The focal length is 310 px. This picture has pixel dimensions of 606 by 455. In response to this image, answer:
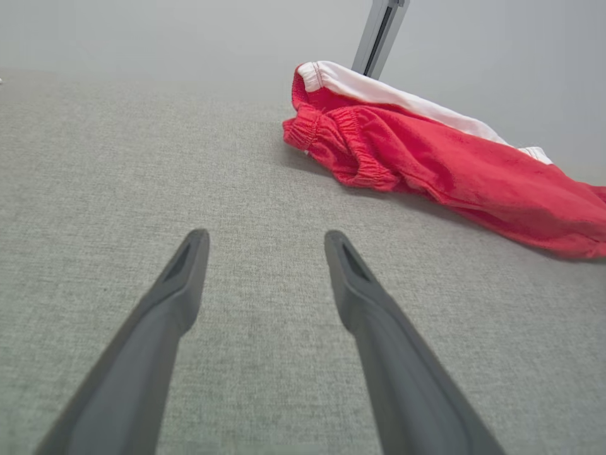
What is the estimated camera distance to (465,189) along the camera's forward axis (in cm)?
22.4

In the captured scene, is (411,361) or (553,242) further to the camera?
(553,242)

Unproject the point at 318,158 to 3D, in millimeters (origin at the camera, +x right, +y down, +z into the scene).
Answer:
(12, -53, 241)

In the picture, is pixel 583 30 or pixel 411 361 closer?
pixel 411 361

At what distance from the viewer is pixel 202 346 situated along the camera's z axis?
0.14 m

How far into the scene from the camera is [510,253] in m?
0.23

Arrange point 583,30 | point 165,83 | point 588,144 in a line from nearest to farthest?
point 165,83 < point 583,30 < point 588,144

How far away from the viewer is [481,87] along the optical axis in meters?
0.70

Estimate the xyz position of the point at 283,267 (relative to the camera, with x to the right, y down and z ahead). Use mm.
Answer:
(-11, 23, 176)

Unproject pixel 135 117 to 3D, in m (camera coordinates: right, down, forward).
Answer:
(-0.151, -0.100, 0.263)

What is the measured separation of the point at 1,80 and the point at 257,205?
31.1 cm

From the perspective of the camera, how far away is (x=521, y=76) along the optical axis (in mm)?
688

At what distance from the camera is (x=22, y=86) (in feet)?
0.88

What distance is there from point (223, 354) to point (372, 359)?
8.9 centimetres

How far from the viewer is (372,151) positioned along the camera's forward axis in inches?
9.28

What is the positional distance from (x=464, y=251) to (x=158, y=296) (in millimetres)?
207

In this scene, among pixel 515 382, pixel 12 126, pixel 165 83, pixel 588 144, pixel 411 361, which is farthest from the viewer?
pixel 588 144

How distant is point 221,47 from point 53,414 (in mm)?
641

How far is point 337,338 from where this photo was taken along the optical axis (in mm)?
155

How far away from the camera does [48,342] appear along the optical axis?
12.1 cm

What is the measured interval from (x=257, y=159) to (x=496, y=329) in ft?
0.64

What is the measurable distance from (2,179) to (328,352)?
0.22m

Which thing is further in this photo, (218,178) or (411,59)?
(411,59)
